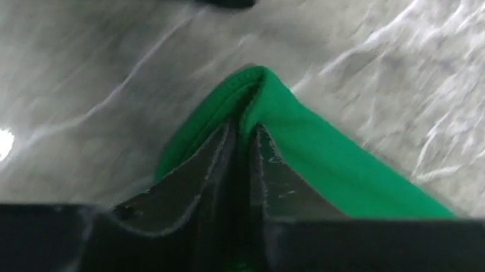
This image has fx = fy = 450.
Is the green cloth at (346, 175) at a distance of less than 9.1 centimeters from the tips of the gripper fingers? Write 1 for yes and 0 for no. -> 1
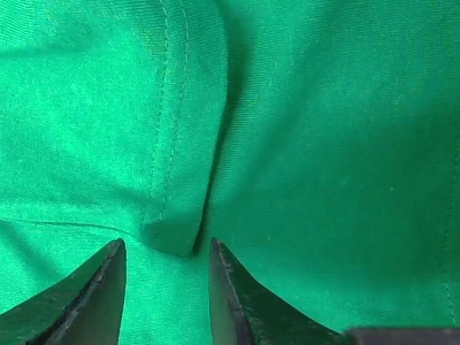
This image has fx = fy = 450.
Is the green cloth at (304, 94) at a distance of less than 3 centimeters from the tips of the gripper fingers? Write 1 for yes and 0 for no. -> 0
